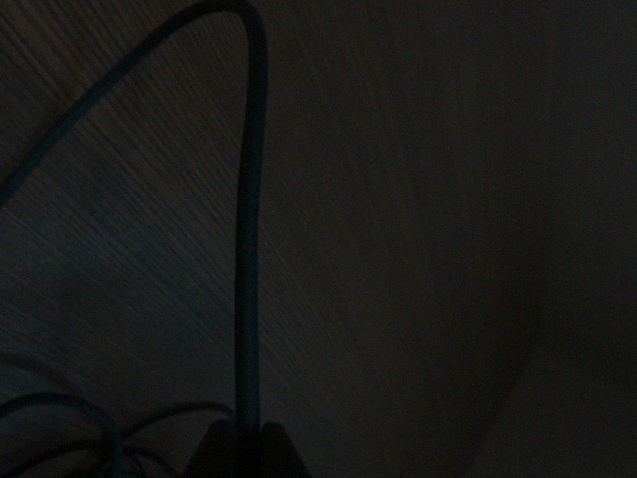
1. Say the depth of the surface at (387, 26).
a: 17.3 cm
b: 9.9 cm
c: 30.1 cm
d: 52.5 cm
c
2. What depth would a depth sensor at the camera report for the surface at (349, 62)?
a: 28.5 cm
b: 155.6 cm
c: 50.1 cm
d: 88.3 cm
a
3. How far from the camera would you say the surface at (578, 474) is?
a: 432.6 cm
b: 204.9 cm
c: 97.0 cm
c
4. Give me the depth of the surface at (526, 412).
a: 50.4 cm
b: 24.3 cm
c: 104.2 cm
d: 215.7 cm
c
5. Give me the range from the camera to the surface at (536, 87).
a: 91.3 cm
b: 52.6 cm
b
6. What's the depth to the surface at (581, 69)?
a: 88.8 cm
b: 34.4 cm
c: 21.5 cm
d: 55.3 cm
d
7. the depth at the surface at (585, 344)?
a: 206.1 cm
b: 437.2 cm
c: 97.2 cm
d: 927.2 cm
c
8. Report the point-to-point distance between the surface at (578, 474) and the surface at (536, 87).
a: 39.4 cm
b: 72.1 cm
b
